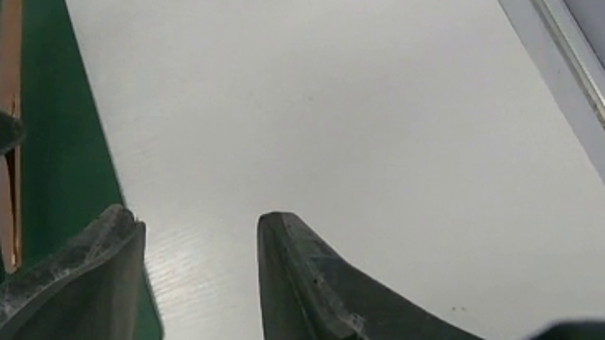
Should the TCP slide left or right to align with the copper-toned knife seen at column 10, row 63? Left
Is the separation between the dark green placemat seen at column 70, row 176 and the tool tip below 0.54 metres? Yep
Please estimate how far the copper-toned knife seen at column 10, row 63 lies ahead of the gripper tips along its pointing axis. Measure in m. 0.231 metres
